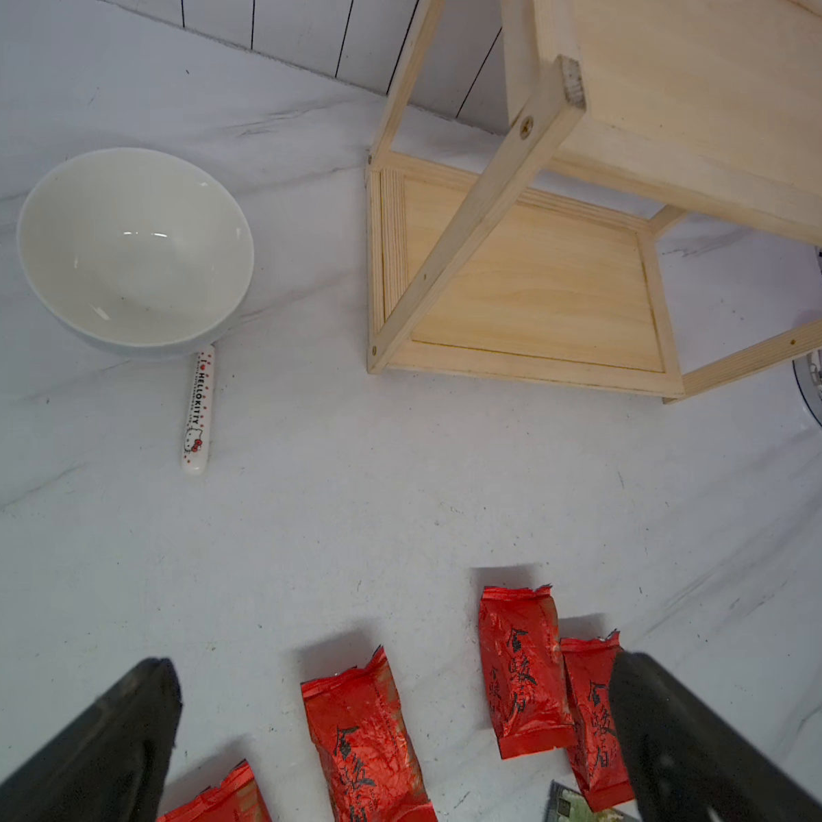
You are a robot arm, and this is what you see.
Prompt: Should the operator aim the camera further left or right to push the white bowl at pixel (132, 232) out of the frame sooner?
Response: right

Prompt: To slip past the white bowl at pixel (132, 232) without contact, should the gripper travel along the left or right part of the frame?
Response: right

